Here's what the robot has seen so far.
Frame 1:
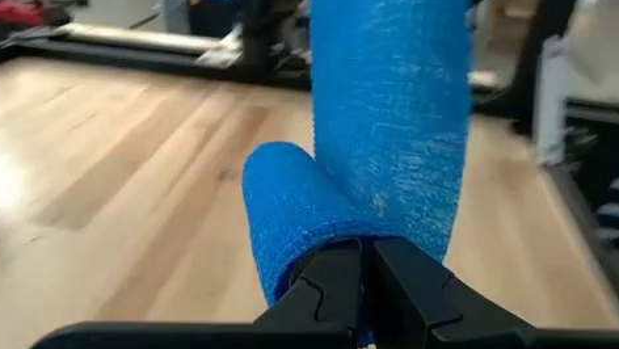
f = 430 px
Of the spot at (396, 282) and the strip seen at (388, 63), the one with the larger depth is the strip seen at (388, 63).
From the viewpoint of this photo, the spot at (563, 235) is 14 in away.
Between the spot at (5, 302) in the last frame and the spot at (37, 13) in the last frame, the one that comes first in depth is the spot at (5, 302) in the last frame.
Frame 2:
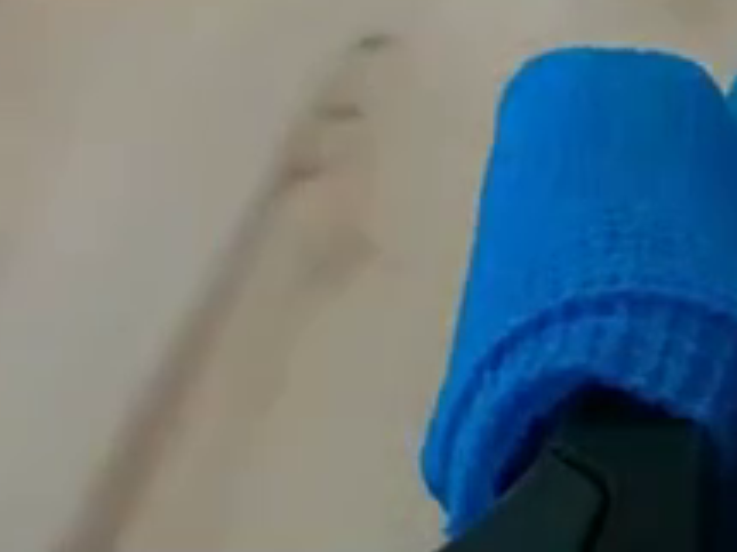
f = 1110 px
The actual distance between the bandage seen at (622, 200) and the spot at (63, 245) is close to 7 in.
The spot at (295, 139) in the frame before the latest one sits 19 in from the camera.
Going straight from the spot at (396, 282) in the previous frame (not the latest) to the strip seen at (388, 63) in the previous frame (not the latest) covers 3 in.
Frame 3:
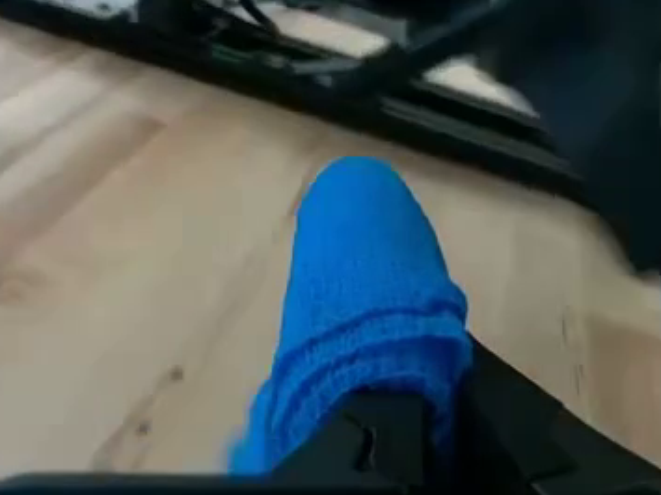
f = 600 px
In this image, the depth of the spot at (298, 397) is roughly 3 in.
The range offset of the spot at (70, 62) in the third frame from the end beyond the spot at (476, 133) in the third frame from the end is 4 in.
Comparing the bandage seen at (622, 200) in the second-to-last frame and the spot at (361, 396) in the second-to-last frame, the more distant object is the spot at (361, 396) in the second-to-last frame.
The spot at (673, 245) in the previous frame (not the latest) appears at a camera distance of 4 in.
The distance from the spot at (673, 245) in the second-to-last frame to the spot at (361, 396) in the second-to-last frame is 5 in.
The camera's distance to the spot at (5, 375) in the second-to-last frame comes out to 9 in.
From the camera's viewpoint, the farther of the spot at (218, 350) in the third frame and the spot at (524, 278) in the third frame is the spot at (524, 278) in the third frame.
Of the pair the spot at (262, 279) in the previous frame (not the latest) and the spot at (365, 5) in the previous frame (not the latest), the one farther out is the spot at (365, 5) in the previous frame (not the latest).
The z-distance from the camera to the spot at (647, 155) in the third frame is 5 in.
